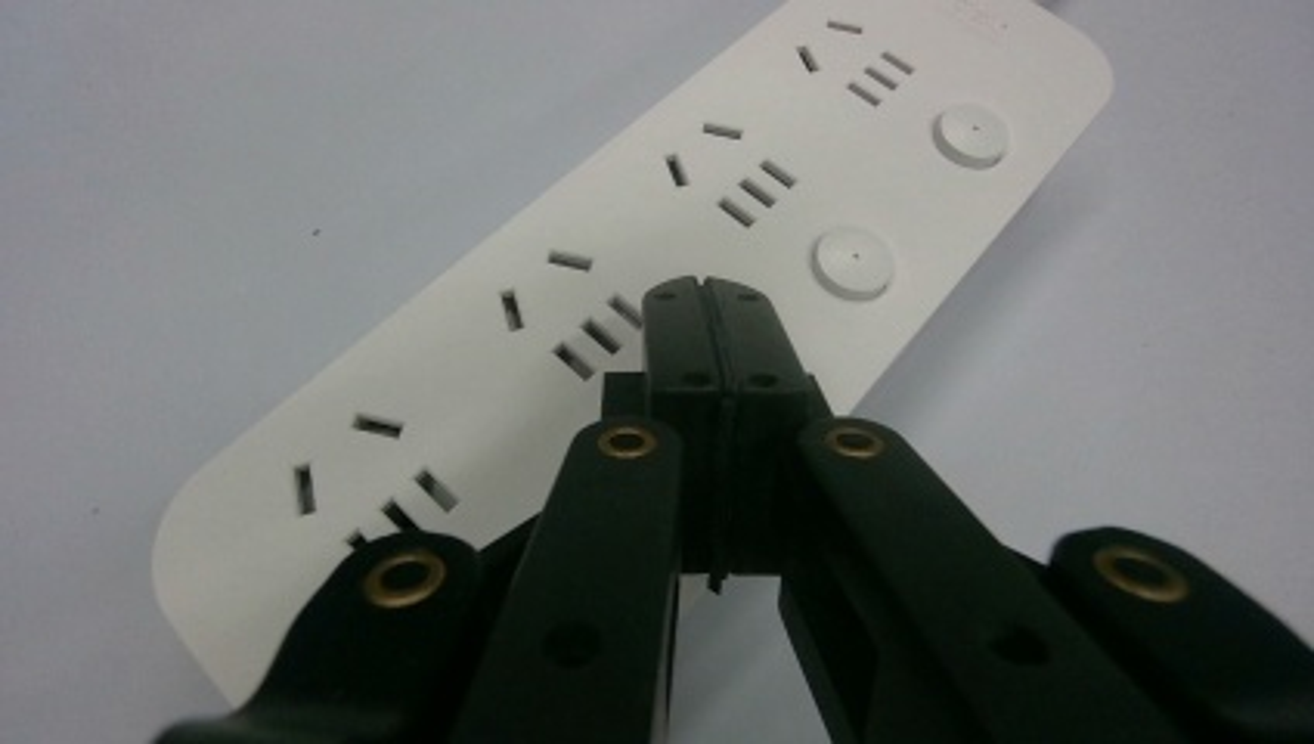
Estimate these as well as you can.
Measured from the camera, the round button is 12 cm away.
